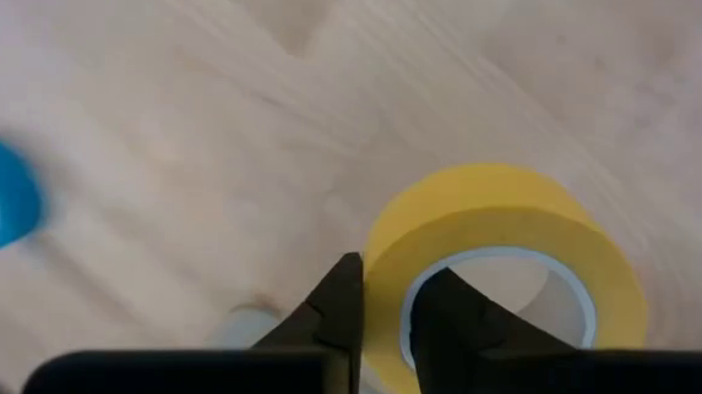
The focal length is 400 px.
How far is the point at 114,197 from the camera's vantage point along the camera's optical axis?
220 mm

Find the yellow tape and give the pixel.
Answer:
(506, 264)

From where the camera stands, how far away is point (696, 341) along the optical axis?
0.173 m

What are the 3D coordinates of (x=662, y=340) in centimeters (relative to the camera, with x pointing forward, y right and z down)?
(17.6, 13.7, 6.4)

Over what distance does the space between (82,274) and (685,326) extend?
327mm

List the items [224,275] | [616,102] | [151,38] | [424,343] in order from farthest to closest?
[224,275]
[151,38]
[616,102]
[424,343]

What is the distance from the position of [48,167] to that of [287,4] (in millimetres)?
173

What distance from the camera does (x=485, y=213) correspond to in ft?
0.273

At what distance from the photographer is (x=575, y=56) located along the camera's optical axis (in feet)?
0.471

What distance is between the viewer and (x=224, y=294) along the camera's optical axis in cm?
22.7

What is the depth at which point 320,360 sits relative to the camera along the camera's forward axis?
0.035 metres

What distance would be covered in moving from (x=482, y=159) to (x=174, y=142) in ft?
0.481

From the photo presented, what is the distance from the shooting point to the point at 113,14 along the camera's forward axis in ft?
0.585

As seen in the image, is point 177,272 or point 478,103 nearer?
point 478,103

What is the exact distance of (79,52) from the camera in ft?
0.623

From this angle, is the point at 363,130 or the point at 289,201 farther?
the point at 289,201

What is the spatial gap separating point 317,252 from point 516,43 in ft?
0.417

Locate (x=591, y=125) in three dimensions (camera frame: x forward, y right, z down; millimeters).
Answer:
(151, 90, -27)
